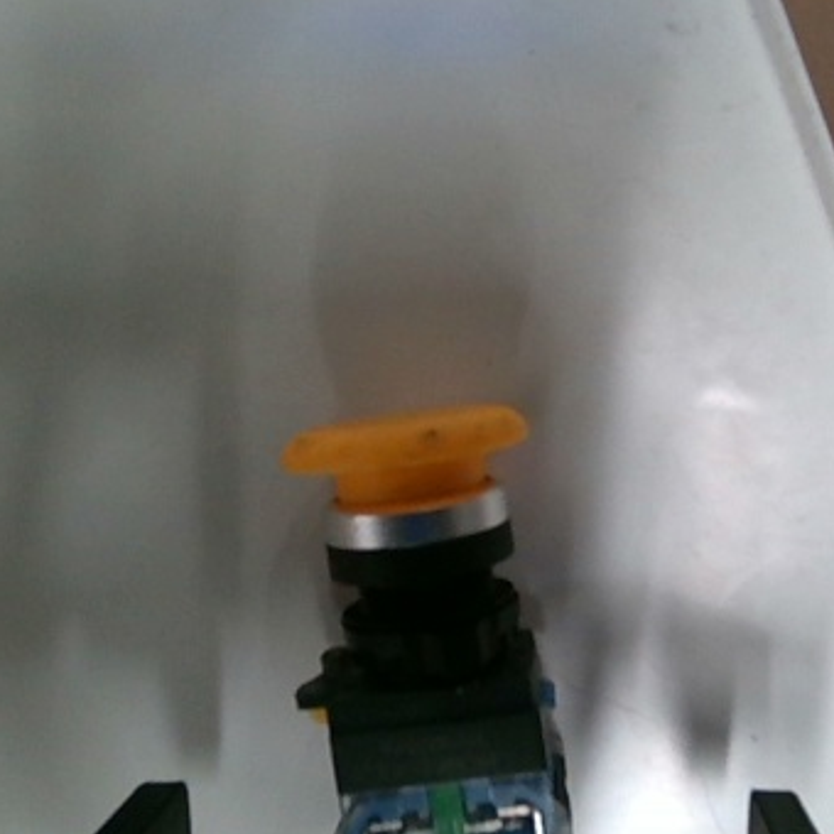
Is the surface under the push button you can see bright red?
No, the surface under it is a pale greyish white.

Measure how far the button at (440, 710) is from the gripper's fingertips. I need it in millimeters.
25

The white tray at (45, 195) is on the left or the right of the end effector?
left

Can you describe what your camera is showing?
I see a push-button switch with an orange mushroom-shaped head, a silver ring and a black body, lying on a pale, slightly shiny surface, with two dark gripper tips at the bottom edge.

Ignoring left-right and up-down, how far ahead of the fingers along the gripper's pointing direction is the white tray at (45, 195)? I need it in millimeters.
16

